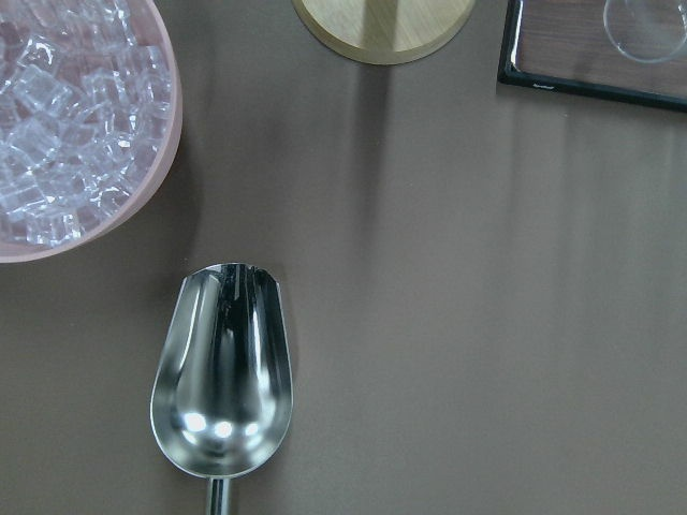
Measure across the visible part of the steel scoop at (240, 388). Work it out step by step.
True size: about 9.7 cm
Edge pixels: (152, 388), (292, 388)
Apparent size = 292 - 152 = 140 px
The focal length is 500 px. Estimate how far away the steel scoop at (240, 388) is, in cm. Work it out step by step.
Depth = focal length * true size / apparent size = 500 * 9.7 / 140 = 34.6 cm
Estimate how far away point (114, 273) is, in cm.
38.0
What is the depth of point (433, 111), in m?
0.39
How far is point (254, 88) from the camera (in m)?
0.39
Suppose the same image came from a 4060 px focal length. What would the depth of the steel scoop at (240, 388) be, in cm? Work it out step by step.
Depth = focal length * true size / apparent size = 4060 * 9.7 / 140 = 281.3 cm
